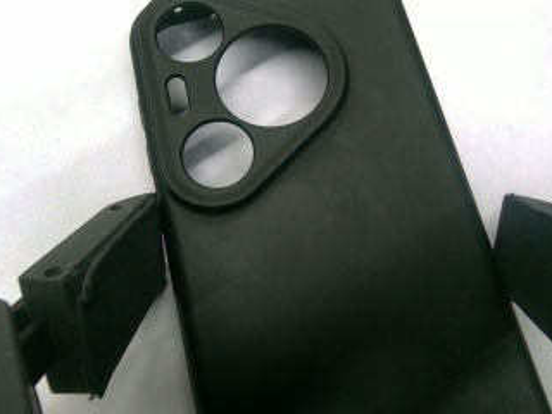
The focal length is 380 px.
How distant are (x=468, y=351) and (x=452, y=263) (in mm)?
20

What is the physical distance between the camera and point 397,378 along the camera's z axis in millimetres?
83

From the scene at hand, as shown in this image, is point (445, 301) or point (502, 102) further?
point (502, 102)

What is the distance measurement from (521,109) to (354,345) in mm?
83

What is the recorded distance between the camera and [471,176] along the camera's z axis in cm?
10.2

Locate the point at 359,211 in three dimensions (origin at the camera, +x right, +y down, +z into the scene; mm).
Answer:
(20, 1, 90)

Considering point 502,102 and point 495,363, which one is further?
point 502,102

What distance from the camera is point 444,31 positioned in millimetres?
112

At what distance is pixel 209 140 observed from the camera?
104 mm

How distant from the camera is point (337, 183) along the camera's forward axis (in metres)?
0.092

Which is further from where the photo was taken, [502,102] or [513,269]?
[502,102]

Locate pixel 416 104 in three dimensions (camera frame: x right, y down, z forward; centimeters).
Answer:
(3.6, -2.7, 9.6)

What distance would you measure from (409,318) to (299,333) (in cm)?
2.6

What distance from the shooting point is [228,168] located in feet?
0.340

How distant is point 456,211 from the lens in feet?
0.293

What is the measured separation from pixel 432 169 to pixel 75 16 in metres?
0.117

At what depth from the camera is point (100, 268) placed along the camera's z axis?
0.214ft

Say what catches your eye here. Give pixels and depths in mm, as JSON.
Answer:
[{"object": "black phone case", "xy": [326, 259], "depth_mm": 88}]
